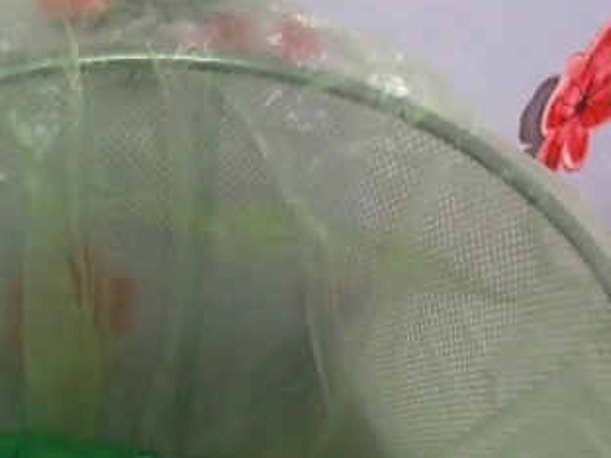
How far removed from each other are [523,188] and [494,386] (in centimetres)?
8.0

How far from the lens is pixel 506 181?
0.947ft

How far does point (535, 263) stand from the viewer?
0.911 ft

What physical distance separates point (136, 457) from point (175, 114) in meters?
0.174

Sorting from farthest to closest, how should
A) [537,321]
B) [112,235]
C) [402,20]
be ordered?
[402,20]
[112,235]
[537,321]

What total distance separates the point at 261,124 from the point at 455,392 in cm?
13.9

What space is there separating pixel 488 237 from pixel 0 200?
0.601ft

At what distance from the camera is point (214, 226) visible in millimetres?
357

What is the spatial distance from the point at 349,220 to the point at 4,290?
5.67 inches

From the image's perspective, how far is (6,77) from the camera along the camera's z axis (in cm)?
28.0

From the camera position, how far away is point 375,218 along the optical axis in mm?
332

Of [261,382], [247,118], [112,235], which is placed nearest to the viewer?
[247,118]

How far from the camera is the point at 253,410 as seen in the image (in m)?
0.433

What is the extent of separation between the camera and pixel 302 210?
13.40 inches

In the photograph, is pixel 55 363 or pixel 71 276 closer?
pixel 71 276

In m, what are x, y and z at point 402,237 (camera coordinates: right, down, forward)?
(0.042, 0.004, 0.328)

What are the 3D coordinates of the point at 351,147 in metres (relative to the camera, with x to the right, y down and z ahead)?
(0.020, -0.033, 0.320)

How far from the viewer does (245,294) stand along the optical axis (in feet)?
1.252

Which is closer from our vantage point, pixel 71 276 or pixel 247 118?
pixel 247 118

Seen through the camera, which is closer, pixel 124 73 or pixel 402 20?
pixel 124 73

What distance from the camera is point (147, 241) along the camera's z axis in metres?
0.359

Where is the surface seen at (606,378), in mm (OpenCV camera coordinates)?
(95, 47, 232)

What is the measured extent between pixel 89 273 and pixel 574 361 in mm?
219
